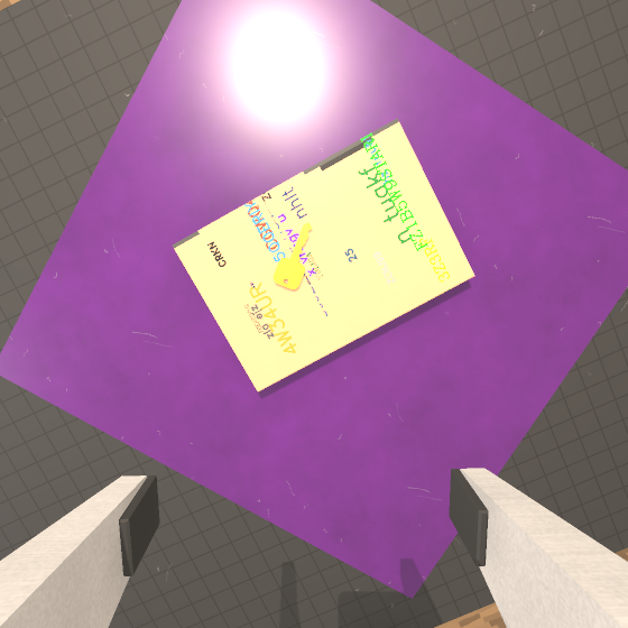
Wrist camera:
Tell me the distance from the camera to the key at (293, 265). Answer in inches.
roughly 14.2 inches
what depth is the book at (344, 256) at
Answer in inches.
roughly 14.3 inches
How far apart, point to point, are the book at (344, 256) and the key at (293, 265) (inches)?
roughly 1.7 inches
Pick the farther one: the spot at (293, 210) or the spot at (239, 561).
the spot at (239, 561)
How far is the spot at (293, 210) away from the spot at (122, 190) (inches)?
roughly 5.8 inches
